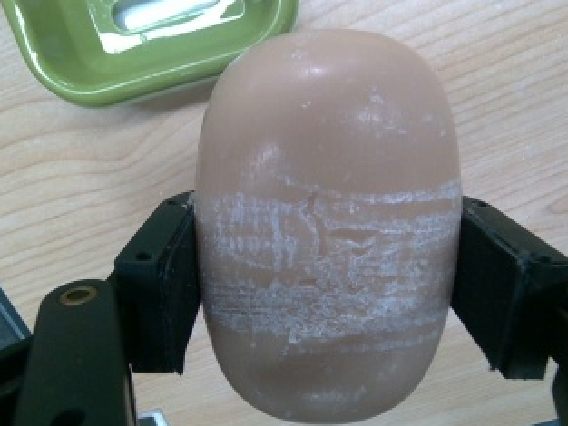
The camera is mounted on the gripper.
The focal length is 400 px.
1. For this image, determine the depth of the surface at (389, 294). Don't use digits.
Three inches.
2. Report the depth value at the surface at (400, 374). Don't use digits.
Three inches.
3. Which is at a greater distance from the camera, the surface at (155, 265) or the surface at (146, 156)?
The surface at (146, 156).
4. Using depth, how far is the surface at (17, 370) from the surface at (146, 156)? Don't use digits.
Five inches.
